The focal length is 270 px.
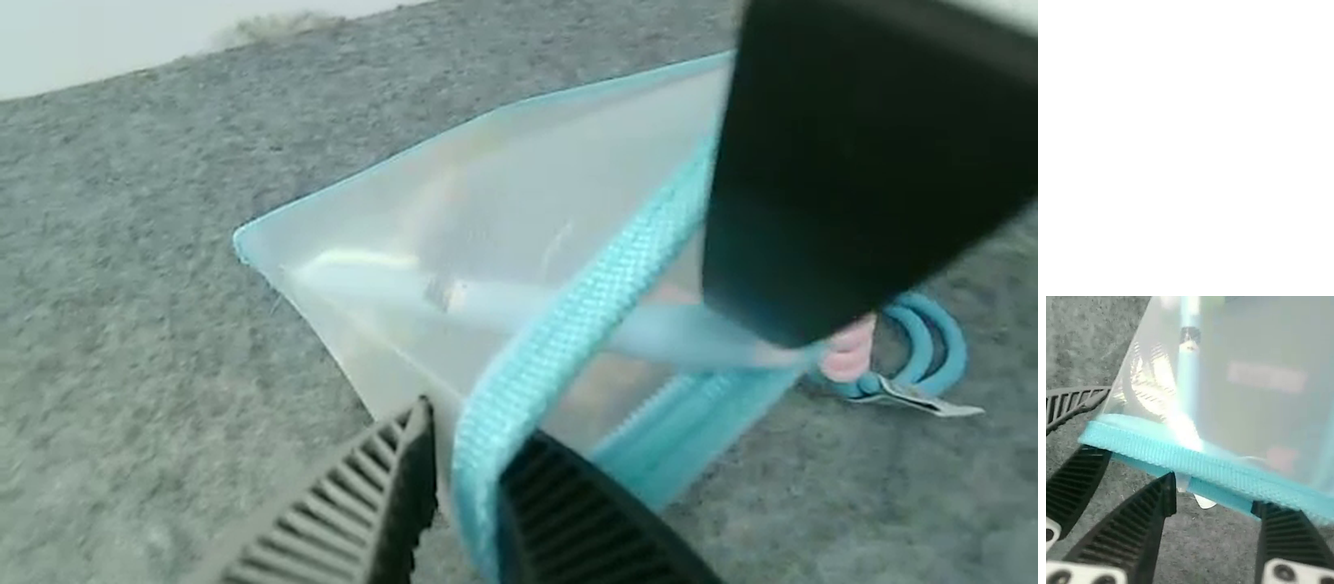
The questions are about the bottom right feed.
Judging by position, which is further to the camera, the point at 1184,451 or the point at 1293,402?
the point at 1293,402

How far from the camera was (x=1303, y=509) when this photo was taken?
3.71 inches

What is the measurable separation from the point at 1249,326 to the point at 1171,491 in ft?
0.409

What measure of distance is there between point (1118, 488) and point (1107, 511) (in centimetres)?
2.6

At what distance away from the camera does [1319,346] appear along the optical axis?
0.174m

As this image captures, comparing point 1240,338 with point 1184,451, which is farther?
point 1240,338

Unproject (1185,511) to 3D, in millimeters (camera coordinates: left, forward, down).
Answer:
(4, 257, 68)

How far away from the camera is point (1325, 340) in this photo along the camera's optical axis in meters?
0.174

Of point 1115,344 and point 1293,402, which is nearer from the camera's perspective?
point 1293,402

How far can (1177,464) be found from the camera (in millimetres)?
104

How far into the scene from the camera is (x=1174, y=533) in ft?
0.865

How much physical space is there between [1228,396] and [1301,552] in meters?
0.112

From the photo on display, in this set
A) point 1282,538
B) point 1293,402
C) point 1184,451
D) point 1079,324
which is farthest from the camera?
point 1079,324

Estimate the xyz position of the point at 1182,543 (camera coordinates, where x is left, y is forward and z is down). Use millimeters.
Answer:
(7, 266, 101)

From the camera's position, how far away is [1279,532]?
0.086 metres

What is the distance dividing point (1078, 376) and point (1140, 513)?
0.172 metres

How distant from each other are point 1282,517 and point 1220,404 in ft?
0.306

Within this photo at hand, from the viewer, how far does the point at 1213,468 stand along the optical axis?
0.102 m

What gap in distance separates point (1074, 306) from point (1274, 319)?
5.95 inches

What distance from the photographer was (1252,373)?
0.574ft

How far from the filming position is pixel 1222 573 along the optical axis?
0.273 metres

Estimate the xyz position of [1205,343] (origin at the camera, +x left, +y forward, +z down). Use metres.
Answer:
(-0.010, 0.172, -0.061)

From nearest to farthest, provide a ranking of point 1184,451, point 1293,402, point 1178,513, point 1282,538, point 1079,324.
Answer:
point 1282,538, point 1184,451, point 1293,402, point 1079,324, point 1178,513
